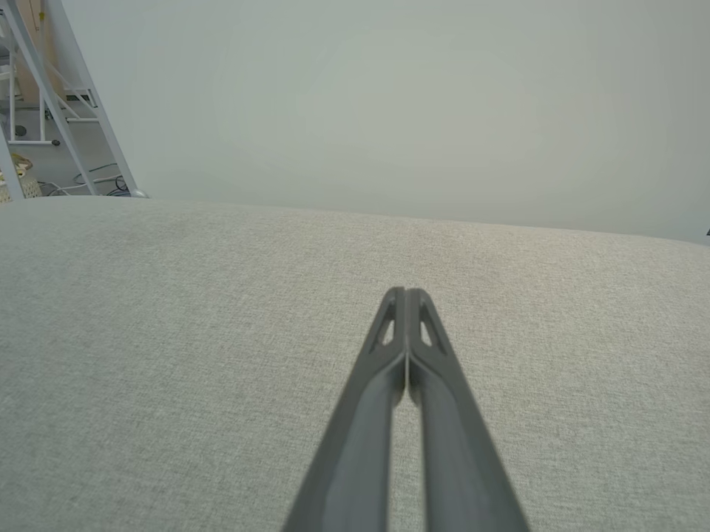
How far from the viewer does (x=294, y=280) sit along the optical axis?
34.5cm

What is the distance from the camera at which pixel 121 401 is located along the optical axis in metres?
0.256

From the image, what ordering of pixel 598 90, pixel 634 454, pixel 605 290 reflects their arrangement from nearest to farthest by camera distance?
pixel 634 454
pixel 605 290
pixel 598 90

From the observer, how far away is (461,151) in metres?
0.590

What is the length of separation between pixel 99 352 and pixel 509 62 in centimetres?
58.3

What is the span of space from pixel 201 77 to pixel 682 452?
787 mm

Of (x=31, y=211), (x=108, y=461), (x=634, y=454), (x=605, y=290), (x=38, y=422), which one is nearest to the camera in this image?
(x=634, y=454)

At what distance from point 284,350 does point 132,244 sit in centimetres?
25.2

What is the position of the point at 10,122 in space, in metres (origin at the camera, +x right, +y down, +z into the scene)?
(-1.937, -0.811, 2.151)

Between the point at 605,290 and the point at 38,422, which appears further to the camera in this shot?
the point at 605,290

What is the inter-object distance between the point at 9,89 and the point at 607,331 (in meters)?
3.123

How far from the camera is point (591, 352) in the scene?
10.11 inches

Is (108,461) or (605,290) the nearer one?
(108,461)

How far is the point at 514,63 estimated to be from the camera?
493mm

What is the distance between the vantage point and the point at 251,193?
771 mm

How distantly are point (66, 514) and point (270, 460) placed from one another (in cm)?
11.2

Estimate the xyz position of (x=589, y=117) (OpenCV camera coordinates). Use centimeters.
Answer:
(35.0, -22.2, 50.2)

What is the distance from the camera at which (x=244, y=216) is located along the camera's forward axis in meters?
0.477

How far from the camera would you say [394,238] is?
40.6 cm

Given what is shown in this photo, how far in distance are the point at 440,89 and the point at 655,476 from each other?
0.534 m

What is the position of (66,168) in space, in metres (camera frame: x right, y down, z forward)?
(-1.306, -0.443, 1.751)

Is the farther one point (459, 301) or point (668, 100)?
point (668, 100)

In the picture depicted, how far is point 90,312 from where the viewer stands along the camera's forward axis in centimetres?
32.9
